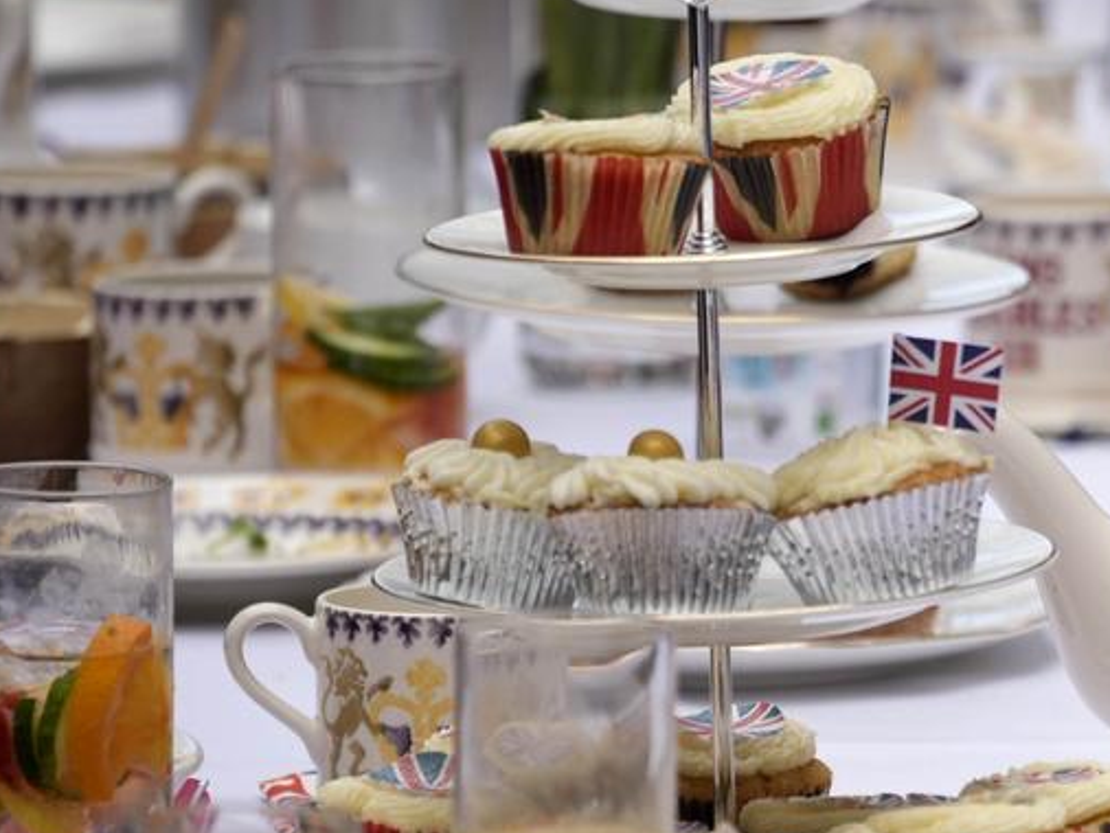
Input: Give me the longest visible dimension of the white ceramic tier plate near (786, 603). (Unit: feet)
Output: 0.7 feet
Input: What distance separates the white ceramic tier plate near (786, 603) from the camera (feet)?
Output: 6.4 feet
